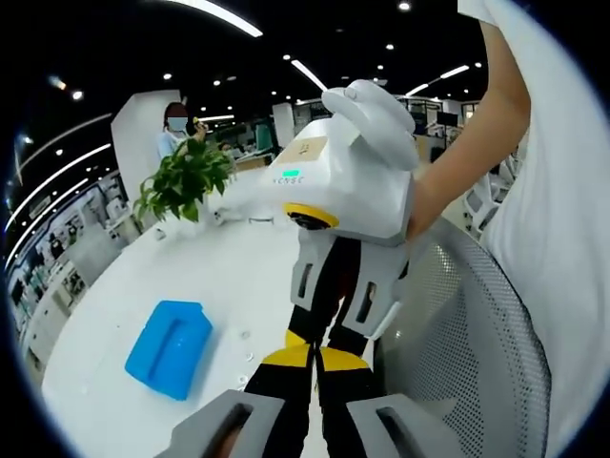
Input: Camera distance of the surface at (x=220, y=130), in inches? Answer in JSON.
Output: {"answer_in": 172.8}
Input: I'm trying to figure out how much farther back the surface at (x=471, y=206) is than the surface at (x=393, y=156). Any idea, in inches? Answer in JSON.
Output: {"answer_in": 42.4}
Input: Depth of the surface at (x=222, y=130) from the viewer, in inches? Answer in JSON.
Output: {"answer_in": 173.7}
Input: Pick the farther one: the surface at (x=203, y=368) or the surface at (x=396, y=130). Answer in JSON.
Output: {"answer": "surface at (x=203, y=368)"}
